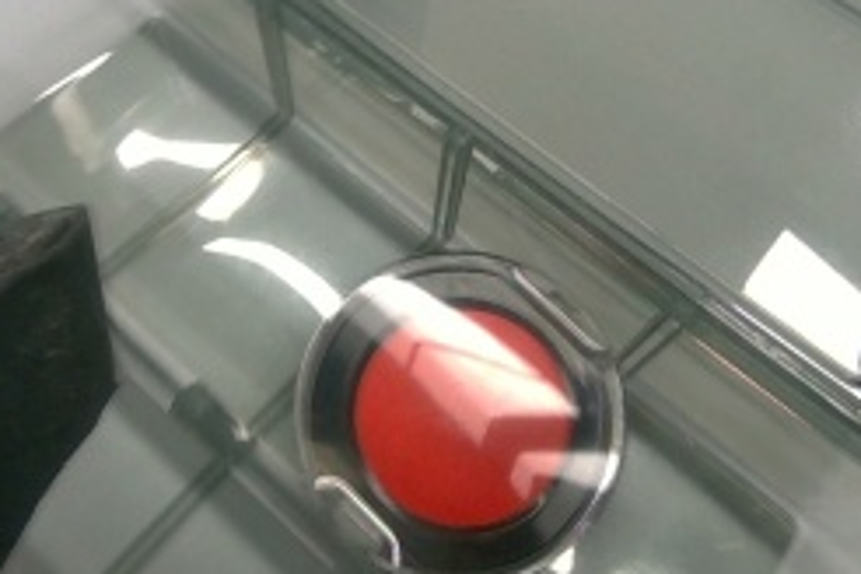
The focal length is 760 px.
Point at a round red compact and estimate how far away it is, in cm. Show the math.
Position in the image: (460, 390)
Opposite edges: (343, 303), (576, 536)
Span in pixels = sqrt((576 - 343)^2 + (536 - 303)^2) = 330 px
Physical span ≈ 6.5 cm
Depth = focal length * physical span / span in pixels = 760 * 6.5 / 330 = 15.0 cm
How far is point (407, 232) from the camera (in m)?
0.171
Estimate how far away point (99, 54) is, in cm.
18.9
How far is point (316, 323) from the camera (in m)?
0.162
